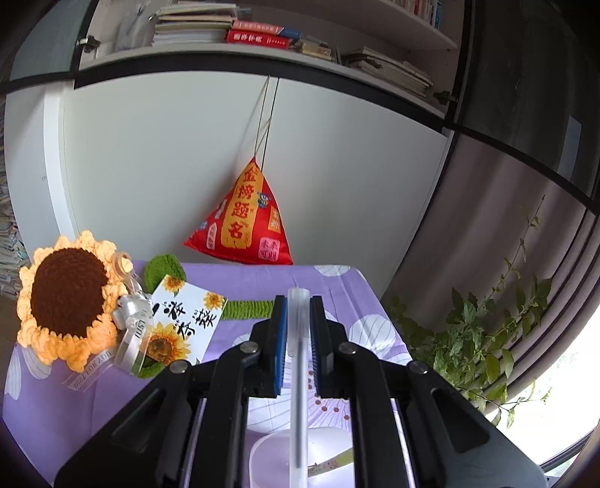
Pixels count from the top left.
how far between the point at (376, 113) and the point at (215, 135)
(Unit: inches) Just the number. 14.5
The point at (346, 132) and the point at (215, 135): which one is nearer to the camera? point at (215, 135)
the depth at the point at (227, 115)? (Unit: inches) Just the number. 15.4
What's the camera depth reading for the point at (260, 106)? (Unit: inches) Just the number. 15.7
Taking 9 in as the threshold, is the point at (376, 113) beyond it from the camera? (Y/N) Y
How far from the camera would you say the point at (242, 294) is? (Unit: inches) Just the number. 12.0
